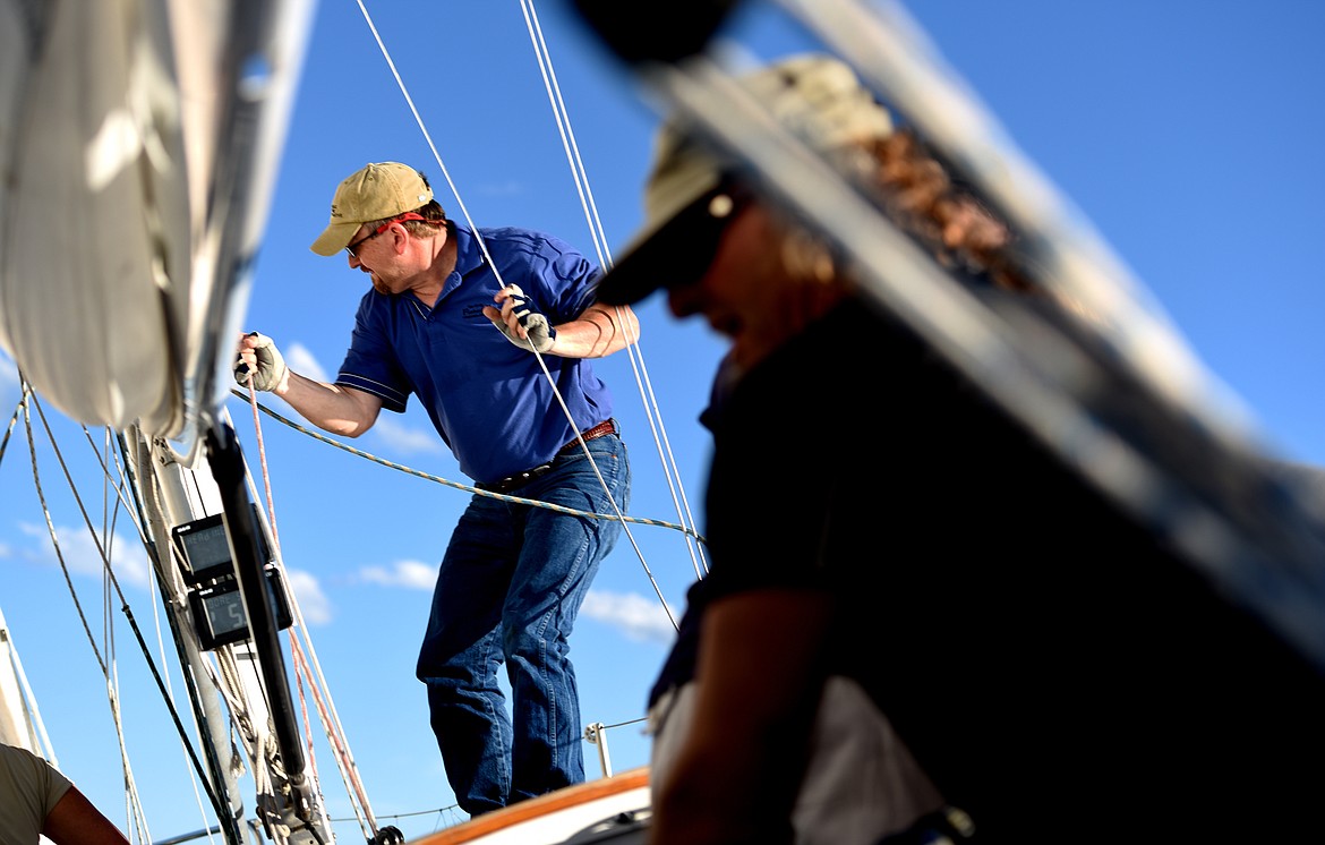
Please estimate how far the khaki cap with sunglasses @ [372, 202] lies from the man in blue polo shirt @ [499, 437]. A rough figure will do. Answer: 0.7 meters
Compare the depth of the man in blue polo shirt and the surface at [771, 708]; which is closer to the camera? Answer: the surface at [771, 708]
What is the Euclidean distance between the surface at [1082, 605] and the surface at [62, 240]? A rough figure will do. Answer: 1.7 meters
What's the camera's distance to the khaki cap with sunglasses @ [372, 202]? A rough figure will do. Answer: 4.9 meters
